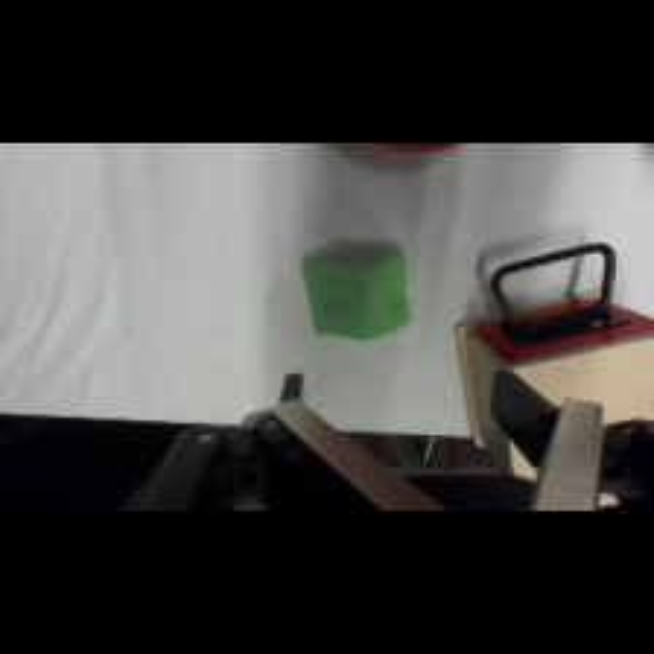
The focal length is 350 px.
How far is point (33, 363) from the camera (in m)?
0.385
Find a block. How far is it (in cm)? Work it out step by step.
Location: (354, 290)
Opposite edges: (309, 293), (405, 287)
Apparent size = sqrt((405 - 309)^2 + (293 - 287)^2) = 96 px
Actual size ≈ 9.3 cm
Distance from the camera = focal length * actual size / apparent size = 350 * 9.3 / 96 = 33.9 cm
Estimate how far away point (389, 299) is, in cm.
33.3
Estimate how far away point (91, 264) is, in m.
0.351
